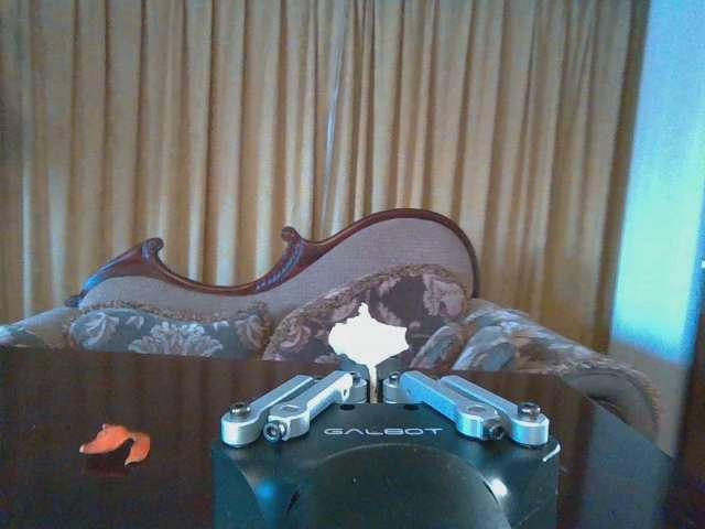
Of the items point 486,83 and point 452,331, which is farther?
point 486,83

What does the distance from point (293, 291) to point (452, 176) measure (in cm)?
114.2

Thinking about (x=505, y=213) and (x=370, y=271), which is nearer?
(x=370, y=271)

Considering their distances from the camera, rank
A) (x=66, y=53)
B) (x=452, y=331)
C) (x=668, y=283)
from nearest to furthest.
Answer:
(x=452, y=331) → (x=668, y=283) → (x=66, y=53)

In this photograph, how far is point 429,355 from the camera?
1.198 metres

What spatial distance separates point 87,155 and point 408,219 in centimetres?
169.8

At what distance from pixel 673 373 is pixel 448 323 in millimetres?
944

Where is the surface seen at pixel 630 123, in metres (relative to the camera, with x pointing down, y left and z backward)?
(-0.765, -1.512, -2.279)

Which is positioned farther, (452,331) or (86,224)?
(86,224)

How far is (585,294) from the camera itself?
7.856ft

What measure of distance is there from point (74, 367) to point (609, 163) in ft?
8.541

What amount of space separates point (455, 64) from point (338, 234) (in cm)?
120.6

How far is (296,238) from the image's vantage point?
1.813 metres

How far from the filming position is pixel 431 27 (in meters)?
2.258

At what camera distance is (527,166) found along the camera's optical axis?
2.349 metres

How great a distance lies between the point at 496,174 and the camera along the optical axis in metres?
2.334

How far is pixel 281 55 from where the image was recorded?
2210 millimetres

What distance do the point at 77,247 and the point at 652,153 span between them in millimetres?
2798

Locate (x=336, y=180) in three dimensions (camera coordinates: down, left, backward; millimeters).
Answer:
(-457, 58, -2265)

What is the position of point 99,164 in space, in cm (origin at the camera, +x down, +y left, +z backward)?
(-53.3, 128.9, -222.3)

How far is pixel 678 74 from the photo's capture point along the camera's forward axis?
5.581 ft

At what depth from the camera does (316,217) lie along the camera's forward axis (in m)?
2.285

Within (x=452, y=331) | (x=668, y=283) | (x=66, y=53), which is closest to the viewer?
(x=452, y=331)
